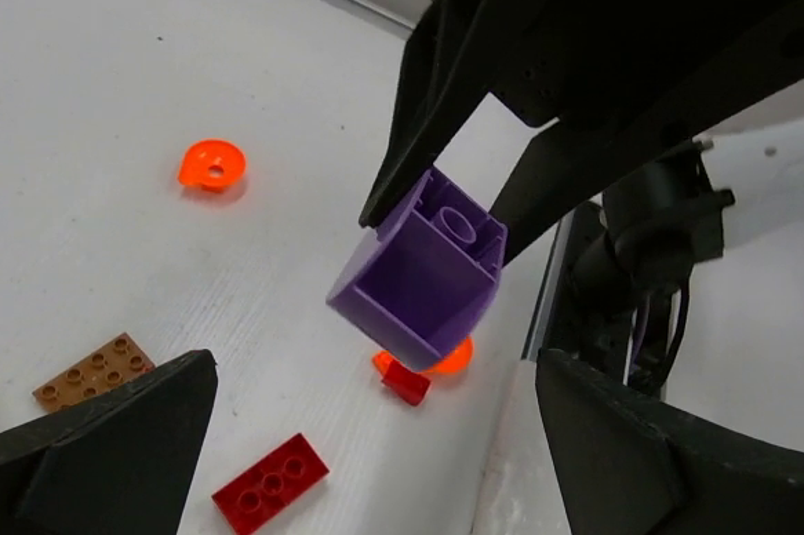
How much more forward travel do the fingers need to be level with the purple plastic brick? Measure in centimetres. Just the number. 1.4
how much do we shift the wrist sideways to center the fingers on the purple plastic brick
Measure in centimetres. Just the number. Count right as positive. 1.3
